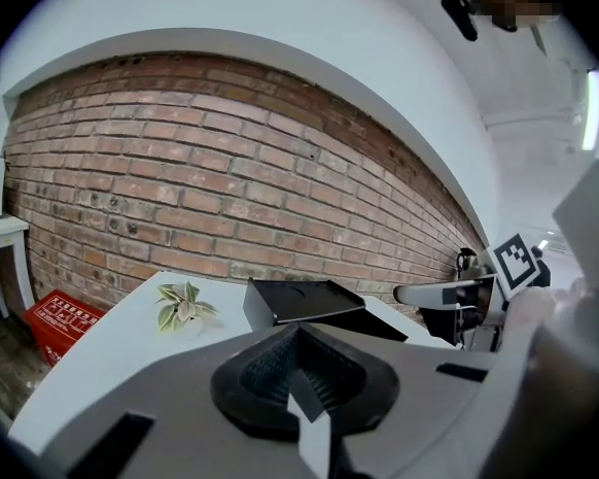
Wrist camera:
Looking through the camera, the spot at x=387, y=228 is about 61.4 centimetres away.
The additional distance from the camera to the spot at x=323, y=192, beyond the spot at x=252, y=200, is 7.0 centimetres.
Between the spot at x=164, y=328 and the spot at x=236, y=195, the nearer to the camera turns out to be the spot at x=164, y=328.
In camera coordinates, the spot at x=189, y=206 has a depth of 36.4 centimetres.
